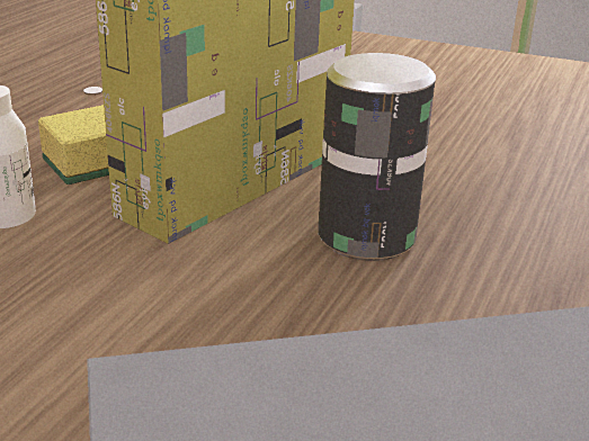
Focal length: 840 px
Ranking point (431, 223) and the can at (374, 154) by depth, the farther comes out as point (431, 223).
Between point (117, 207) and point (181, 358), the one closer to the camera is point (181, 358).
Seen from the camera, point (76, 312) lies at a depth of forty-nine centimetres.
Of point (228, 133) and point (457, 333), nearest the camera position is point (457, 333).
distance from point (228, 133) to the can at (374, 154) is roughly eleven centimetres
